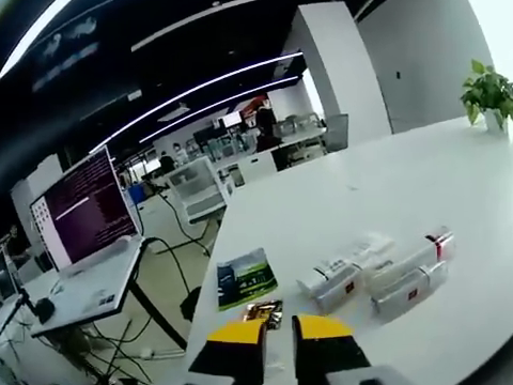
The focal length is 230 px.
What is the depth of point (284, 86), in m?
5.113
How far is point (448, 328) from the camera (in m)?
0.186
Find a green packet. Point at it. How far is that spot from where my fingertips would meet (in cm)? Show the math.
Where the fingertips would meet: at (273, 299), depth ~ 12.4 cm
Green packet: at (245, 277), depth ~ 44.0 cm
Forward = object depth - fingertip depth = 44.0 - 12.4 = 31.6 cm
Right of the fingertips ~ -6.3 cm
Down from the fingertips ~ 8.0 cm
Straight-line distance = sqrt(forward**2 + right**2 + down**2) = sqrt(31.6**2 + (-6.3)**2 + 8.0**2) = 33.2 cm
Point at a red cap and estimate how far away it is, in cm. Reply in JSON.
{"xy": [439, 243], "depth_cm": 27.6}
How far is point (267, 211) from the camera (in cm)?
73.4
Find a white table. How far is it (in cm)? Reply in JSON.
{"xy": [466, 181], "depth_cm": 44.7}
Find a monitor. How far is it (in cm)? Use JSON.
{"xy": [87, 213], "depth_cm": 41.0}
